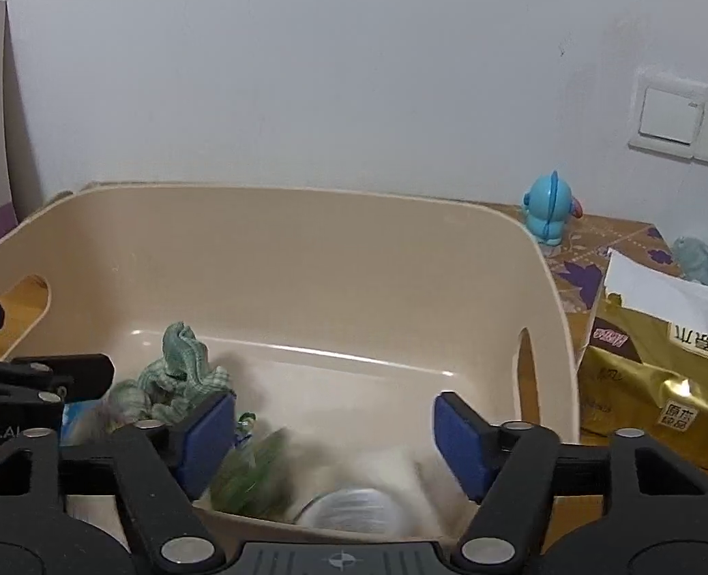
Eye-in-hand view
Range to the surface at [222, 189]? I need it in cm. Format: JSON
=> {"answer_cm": 30.0}
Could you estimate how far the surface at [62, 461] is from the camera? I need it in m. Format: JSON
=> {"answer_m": 0.076}
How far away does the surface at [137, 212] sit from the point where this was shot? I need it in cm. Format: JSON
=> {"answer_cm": 31.6}
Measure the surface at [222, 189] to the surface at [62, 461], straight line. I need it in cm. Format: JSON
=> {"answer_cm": 24.4}
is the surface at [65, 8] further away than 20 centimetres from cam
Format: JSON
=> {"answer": true}
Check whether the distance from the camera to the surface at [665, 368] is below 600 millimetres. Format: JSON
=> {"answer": true}
